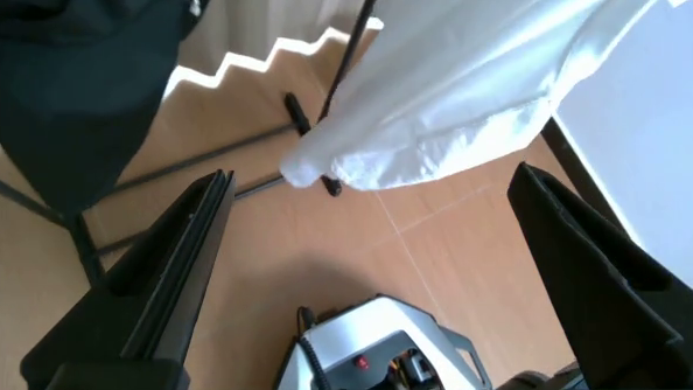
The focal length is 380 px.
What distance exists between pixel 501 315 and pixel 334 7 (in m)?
1.258

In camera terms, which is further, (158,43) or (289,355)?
(289,355)

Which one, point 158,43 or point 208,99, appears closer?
point 158,43

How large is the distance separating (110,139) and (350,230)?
2.947ft

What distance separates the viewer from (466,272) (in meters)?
1.385

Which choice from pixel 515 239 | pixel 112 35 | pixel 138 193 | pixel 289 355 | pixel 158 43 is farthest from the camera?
pixel 515 239

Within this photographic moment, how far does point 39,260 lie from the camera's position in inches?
41.54

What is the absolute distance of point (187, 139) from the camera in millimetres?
1263

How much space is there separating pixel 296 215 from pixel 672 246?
54.19 inches

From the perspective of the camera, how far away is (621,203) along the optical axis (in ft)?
4.941

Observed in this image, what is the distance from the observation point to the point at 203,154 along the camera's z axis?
1.255 m

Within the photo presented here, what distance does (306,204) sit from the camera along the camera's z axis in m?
1.303

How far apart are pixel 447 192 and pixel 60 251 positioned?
127.4cm

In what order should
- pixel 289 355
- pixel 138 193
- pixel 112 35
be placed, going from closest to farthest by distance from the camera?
pixel 112 35
pixel 289 355
pixel 138 193

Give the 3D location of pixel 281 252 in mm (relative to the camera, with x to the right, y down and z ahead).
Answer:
(-210, 186, 1234)

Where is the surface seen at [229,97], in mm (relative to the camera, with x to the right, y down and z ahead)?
(-414, -344, 1345)

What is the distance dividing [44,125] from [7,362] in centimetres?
93.6

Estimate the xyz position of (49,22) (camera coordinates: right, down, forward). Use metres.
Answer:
(-0.255, -0.148, 0.325)

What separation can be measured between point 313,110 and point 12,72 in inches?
43.68

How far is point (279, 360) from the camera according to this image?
112.9 cm

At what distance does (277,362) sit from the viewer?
112.6 cm

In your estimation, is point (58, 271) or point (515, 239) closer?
point (58, 271)

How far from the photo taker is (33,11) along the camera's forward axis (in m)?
0.309
